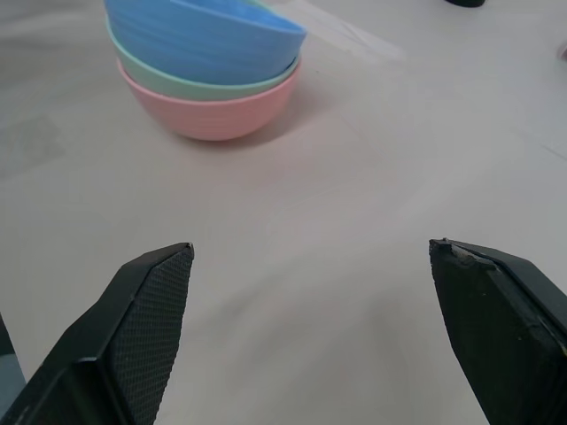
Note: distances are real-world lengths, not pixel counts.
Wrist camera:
pixel (234, 164)–pixel (138, 380) distance: 21 cm
far object pixel (223, 84) vs pixel (361, 143): pixel (361, 143)
depth to pixel (526, 272): 7 cm
pixel (234, 164) compared to pixel (165, 85), nearer: pixel (165, 85)
